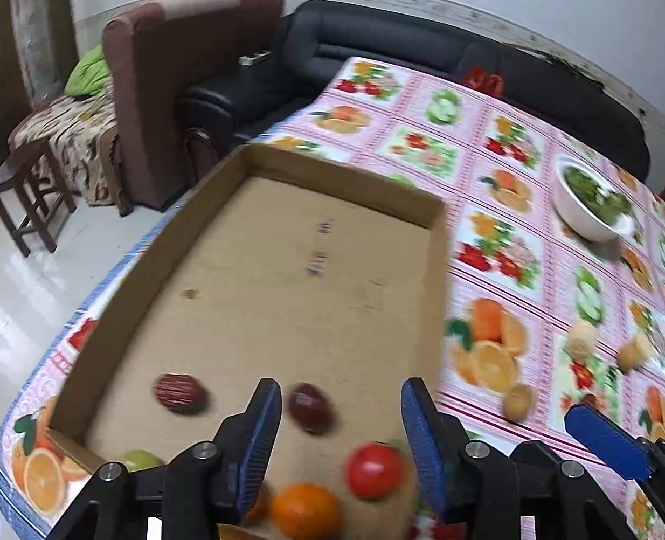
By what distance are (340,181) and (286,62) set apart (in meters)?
1.361

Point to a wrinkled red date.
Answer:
[179, 393]

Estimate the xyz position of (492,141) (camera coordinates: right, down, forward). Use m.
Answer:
(0.240, -0.201, 0.440)

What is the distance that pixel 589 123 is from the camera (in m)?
1.044

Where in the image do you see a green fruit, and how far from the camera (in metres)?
[141,458], 0.143 metres

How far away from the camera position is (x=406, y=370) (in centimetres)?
21.8

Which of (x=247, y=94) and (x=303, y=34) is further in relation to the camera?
(x=303, y=34)

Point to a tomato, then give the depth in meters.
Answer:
(374, 470), 0.149 meters

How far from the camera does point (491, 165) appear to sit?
16.50 inches

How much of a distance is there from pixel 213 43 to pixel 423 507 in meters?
1.554

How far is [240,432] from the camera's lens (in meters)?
0.084

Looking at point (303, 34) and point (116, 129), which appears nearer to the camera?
point (116, 129)

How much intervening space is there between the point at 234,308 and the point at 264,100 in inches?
47.35

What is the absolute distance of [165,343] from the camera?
207mm

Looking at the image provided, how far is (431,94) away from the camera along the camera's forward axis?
18.29 inches

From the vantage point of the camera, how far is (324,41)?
1.274 meters

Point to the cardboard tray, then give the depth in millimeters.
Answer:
(433, 217), 306 millimeters

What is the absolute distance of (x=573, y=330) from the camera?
243mm

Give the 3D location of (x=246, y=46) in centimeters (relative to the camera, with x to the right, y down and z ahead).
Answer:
(-40.7, -106.9, 128.0)

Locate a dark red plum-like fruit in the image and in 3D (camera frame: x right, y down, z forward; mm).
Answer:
(310, 408), at (-13, 76, 172)

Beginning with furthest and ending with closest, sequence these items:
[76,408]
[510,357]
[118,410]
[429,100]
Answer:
1. [429,100]
2. [510,357]
3. [118,410]
4. [76,408]

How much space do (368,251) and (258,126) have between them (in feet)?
3.536
